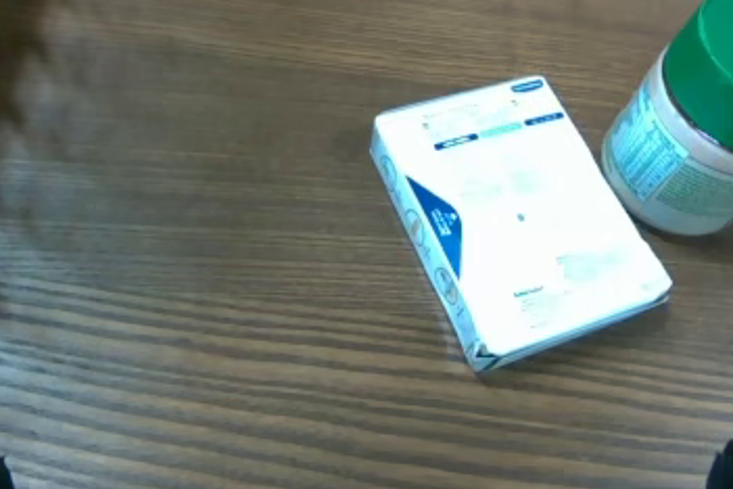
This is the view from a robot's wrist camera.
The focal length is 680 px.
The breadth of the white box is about 0.08 meters.
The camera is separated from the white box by 0.25 meters.
